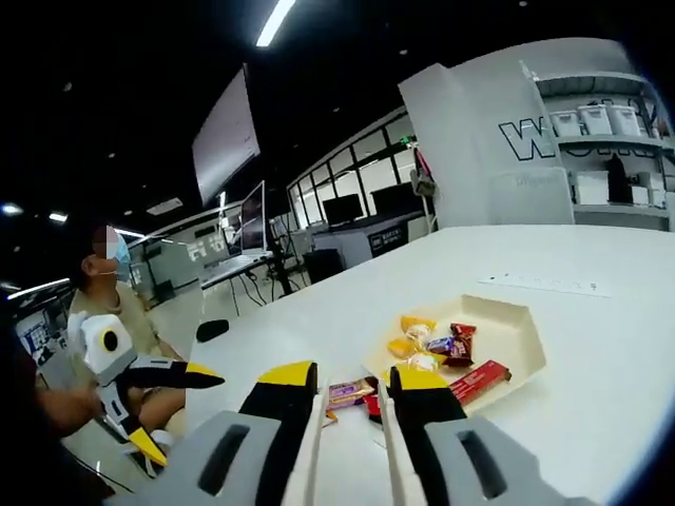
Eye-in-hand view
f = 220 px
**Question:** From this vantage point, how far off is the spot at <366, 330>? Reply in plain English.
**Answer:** The spot at <366, 330> appears at a camera distance of 36.4 centimetres.

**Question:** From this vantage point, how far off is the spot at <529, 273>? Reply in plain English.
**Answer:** The spot at <529, 273> appears at a camera distance of 36.1 centimetres.

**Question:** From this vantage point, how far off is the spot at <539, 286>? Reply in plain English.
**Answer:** The spot at <539, 286> appears at a camera distance of 30.3 centimetres.

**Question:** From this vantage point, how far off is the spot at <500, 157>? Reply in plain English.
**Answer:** The spot at <500, 157> appears at a camera distance of 182.6 centimetres.

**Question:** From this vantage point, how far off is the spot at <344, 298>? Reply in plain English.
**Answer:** The spot at <344, 298> appears at a camera distance of 52.7 centimetres.

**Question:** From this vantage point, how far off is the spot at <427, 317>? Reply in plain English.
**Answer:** The spot at <427, 317> appears at a camera distance of 31.0 centimetres.

